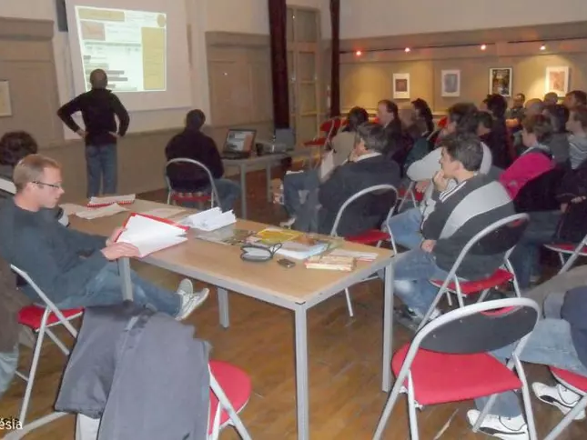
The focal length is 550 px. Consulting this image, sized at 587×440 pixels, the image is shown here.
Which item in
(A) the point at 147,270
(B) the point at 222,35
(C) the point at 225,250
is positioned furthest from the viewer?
(B) the point at 222,35

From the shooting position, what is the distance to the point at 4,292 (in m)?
2.25

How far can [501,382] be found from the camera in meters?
1.78

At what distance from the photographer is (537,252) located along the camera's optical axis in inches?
150

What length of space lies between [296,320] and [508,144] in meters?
3.28

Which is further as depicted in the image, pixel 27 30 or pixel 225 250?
pixel 27 30

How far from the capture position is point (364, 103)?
9.92 m

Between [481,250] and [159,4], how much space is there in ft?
19.3

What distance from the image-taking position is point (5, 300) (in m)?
2.28

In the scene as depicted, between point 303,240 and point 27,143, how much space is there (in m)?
1.76

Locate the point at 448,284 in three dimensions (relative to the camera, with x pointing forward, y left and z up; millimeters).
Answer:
(2674, -759, -315)

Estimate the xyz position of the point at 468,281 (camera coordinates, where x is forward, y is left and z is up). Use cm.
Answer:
(272, -87, -31)

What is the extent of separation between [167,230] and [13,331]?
774 mm

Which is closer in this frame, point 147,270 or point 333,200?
point 333,200

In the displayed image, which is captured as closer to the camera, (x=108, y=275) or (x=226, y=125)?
(x=108, y=275)

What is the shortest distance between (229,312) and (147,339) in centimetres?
220

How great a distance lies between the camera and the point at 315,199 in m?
3.88

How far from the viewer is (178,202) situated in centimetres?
513

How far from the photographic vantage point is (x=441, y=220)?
2779 millimetres

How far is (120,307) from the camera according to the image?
4.89 feet

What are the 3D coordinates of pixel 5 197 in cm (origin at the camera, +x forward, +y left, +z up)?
(290, 153, 12)

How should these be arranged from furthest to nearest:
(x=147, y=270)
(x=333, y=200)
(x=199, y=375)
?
(x=147, y=270) > (x=333, y=200) > (x=199, y=375)

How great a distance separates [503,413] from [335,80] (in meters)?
8.40
